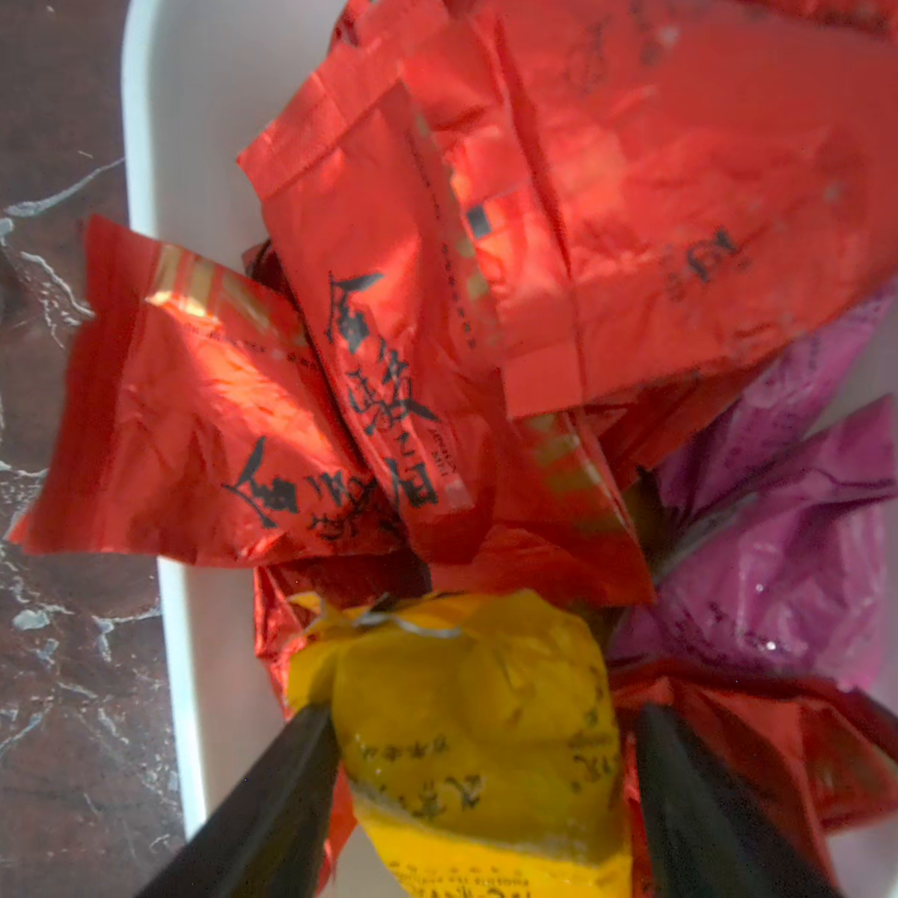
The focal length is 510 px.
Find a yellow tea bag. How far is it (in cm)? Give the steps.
Position in the image: (477, 700)
Opposite edges: (341, 757), (620, 742)
Span in the image = √((620 − 341)² + (757 − 742)²) = 279 px
True span ≈ 4.6 cm
Depth = focal length × true span / span in the image = 510 × 4.6 / 279 = 8.4 cm
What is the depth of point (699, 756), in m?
0.077
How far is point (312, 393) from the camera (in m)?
0.108
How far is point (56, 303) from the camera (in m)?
0.173
